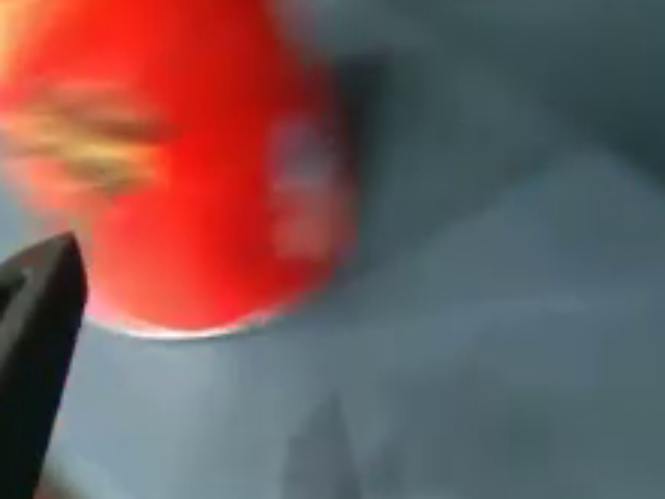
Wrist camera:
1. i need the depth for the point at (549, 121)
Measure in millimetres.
227 millimetres
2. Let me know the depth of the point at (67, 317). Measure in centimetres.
11.7 centimetres
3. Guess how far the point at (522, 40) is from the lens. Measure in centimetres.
24.2 centimetres
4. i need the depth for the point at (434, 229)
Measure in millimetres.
214 millimetres
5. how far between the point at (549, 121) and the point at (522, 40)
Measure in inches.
1.1 inches
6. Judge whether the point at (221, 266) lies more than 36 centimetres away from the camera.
Nope
